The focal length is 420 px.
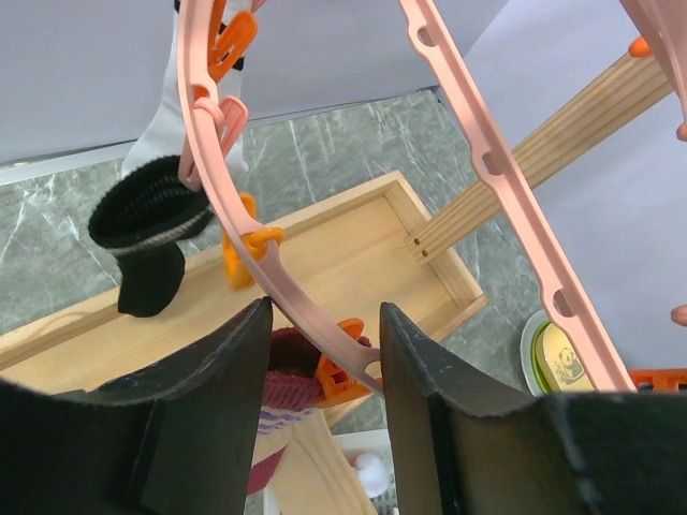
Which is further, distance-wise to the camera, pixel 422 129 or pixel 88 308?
pixel 422 129

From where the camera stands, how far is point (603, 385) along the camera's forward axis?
16.3 centimetres

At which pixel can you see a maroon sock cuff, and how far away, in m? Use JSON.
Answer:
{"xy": [284, 386], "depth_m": 0.178}

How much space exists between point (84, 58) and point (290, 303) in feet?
1.408

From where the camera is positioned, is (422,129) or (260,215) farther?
(422,129)

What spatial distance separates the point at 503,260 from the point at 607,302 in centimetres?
21.2

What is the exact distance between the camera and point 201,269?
469 millimetres

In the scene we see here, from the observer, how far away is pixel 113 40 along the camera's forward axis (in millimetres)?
419

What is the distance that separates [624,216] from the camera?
67.0 centimetres

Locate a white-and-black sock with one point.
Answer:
[150, 214]

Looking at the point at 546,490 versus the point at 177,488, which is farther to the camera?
the point at 177,488

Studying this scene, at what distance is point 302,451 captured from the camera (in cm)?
33.9

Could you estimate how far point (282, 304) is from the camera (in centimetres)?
14.1

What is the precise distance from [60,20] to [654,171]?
2.494 feet

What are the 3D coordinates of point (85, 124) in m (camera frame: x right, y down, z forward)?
(-0.304, -0.160, 0.492)

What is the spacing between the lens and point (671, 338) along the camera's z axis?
68.2 centimetres

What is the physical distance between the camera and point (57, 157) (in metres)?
0.500

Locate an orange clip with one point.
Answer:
(340, 373)

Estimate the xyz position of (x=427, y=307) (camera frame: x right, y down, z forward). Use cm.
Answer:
(12.4, 6.8, 61.0)

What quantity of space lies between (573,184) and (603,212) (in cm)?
6.8
